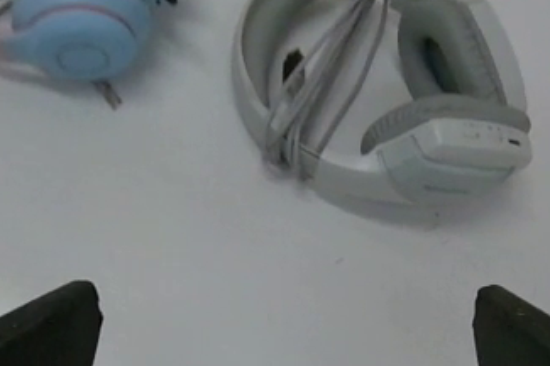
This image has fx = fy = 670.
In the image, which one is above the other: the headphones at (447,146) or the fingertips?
The headphones at (447,146)

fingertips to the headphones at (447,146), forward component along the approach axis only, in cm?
~22.3 cm

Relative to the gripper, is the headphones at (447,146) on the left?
No

